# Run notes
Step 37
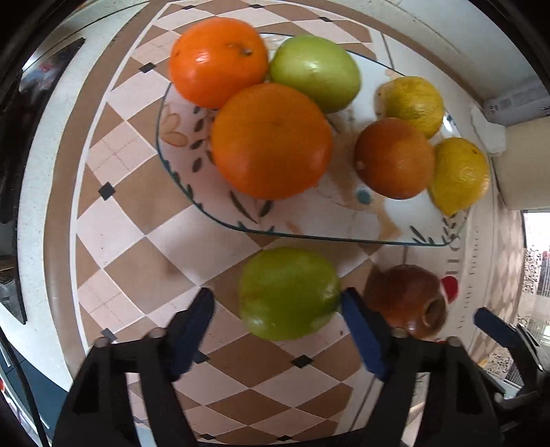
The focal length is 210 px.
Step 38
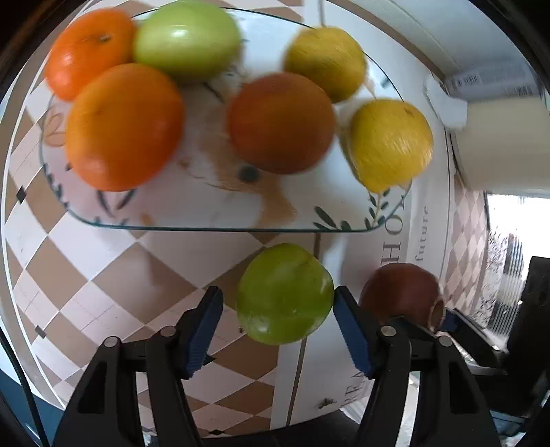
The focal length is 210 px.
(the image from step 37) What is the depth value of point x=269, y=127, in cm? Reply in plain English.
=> Point x=269, y=127 appears at a camera distance of 8.1 centimetres.
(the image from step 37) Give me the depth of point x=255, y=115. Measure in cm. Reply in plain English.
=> The z-distance from the camera to point x=255, y=115 is 8.0 centimetres.
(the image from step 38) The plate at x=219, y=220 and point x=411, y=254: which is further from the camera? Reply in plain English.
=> Given the plate at x=219, y=220 and point x=411, y=254, the farther one from the lens is point x=411, y=254.
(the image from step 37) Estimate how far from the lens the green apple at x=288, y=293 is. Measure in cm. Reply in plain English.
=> Measured from the camera, the green apple at x=288, y=293 is 9.4 centimetres away.
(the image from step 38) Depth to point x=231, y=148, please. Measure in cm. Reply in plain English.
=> The camera sees point x=231, y=148 at a depth of 11.7 centimetres.
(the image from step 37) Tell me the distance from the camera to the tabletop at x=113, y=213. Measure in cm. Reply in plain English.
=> The camera depth at the tabletop at x=113, y=213 is 12.1 centimetres.
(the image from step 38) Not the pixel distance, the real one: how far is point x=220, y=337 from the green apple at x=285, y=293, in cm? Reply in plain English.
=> Going straight from point x=220, y=337 to the green apple at x=285, y=293 covers 7.6 centimetres.
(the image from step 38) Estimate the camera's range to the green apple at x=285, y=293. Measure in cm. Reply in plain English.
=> The distance from the camera to the green apple at x=285, y=293 comes out to 9.6 centimetres.
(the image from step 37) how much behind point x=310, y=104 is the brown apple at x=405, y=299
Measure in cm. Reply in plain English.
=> Subtracting the depth of point x=310, y=104 from that of the brown apple at x=405, y=299 gives 2.1 centimetres.
